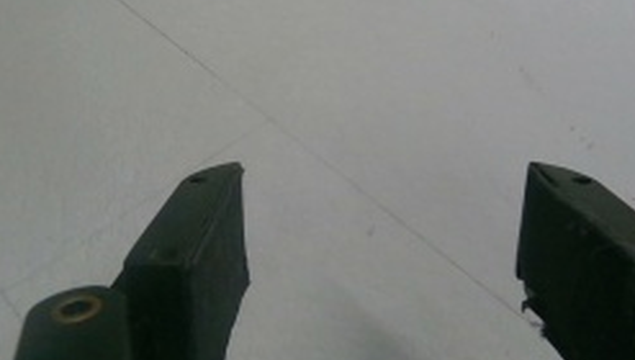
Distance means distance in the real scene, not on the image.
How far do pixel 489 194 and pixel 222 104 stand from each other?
0.09 m

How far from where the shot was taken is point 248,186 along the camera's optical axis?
0.560 feet

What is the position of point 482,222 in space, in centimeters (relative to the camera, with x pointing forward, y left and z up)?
(16.6, -4.9, -1.3)

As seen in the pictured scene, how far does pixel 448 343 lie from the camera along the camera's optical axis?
0.14m

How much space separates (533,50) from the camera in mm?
217

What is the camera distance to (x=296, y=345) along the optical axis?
141 millimetres

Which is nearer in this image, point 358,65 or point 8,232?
point 8,232

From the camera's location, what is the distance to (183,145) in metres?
0.18

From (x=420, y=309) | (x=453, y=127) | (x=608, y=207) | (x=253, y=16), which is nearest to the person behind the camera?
(x=608, y=207)

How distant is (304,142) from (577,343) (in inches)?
4.54

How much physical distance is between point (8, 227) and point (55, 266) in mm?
20

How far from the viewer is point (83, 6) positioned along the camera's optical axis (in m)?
0.22

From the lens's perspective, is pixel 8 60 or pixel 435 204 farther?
pixel 8 60

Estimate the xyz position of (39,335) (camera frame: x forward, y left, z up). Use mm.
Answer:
(63, 31, -17)

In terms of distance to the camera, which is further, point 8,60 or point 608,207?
point 8,60

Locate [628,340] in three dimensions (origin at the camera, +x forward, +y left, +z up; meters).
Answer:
(0.070, -0.040, -0.021)

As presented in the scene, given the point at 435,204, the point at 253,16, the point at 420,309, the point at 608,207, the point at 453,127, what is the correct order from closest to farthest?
the point at 608,207 < the point at 420,309 < the point at 435,204 < the point at 453,127 < the point at 253,16

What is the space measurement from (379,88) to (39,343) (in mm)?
156

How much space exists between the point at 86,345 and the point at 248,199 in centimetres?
10.8

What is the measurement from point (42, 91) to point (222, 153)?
6.9 centimetres

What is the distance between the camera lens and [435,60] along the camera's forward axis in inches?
8.29

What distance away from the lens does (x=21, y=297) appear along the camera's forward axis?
147 mm

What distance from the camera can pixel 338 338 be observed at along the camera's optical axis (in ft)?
0.47
